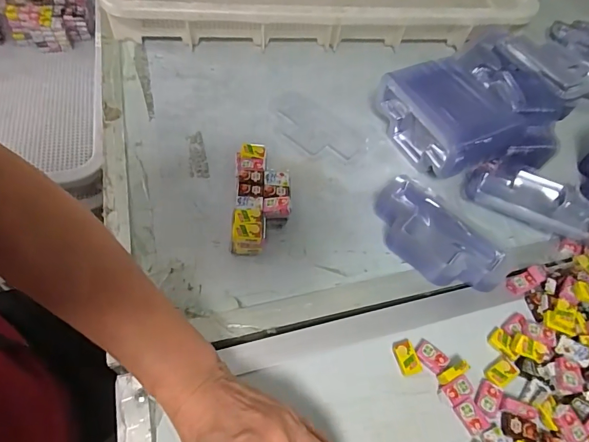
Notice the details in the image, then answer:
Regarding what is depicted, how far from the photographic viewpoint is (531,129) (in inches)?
18.60

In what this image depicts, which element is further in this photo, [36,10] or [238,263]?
[36,10]

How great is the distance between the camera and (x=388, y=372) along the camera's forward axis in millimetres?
357

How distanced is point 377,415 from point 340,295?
0.348 ft

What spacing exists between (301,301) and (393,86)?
0.28 m

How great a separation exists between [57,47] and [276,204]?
546 mm

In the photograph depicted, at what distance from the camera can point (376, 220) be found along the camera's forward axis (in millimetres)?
441

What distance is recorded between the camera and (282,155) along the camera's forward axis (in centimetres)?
48.4

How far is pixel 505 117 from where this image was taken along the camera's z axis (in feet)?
1.53

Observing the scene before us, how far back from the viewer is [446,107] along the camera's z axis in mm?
484

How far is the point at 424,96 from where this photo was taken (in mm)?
489

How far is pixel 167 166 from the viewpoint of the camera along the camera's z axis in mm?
461

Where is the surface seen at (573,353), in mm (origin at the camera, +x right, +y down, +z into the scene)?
(241, 114, 355)

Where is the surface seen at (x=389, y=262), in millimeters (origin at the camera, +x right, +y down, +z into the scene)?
(97, 42, 418)

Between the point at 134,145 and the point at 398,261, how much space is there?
1.065 feet

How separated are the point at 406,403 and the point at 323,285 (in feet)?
0.41

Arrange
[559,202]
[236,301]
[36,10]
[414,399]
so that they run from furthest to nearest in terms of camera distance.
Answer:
[36,10]
[559,202]
[236,301]
[414,399]

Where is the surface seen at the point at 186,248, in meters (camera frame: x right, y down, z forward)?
(-0.107, 0.028, 0.406)

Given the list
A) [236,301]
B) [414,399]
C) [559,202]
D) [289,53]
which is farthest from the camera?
[289,53]

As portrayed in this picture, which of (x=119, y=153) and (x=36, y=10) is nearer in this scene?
(x=119, y=153)

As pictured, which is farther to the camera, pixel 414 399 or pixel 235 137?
pixel 235 137

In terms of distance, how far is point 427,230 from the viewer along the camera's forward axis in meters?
0.40

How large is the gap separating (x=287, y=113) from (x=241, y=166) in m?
0.13
